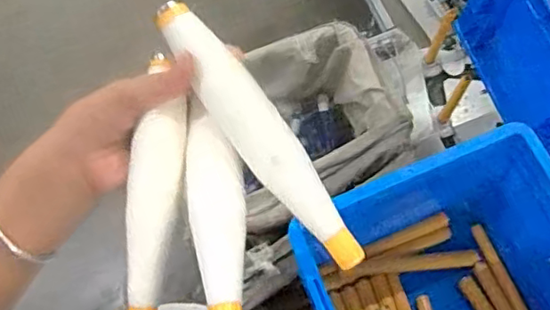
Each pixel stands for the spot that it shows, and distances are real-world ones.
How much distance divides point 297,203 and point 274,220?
2.439 ft

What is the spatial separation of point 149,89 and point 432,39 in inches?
38.48

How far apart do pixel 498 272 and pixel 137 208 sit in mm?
597

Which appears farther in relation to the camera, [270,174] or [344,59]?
[344,59]

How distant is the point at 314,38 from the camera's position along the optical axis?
1.199 metres

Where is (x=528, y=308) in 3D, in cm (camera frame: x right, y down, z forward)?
(34.7, 20.8, 80.2)

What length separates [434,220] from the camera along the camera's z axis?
85.7 cm

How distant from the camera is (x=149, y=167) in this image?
1.306ft

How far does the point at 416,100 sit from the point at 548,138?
1.607 feet

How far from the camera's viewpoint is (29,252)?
406mm

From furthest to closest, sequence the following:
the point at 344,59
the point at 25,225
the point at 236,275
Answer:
the point at 344,59
the point at 25,225
the point at 236,275

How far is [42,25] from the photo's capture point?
5.562 feet

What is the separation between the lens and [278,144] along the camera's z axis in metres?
0.377

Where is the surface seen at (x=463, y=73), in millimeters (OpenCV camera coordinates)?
(417, -180, 1253)

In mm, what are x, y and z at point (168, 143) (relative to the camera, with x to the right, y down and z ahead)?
(-70, -8, 397)

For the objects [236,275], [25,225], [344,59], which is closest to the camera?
[236,275]

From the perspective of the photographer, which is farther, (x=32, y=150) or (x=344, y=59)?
(x=344, y=59)

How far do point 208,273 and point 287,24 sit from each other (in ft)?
4.371

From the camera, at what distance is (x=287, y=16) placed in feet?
5.319

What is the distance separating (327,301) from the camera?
607 mm

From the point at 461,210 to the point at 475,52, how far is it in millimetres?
267

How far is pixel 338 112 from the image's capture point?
4.380ft
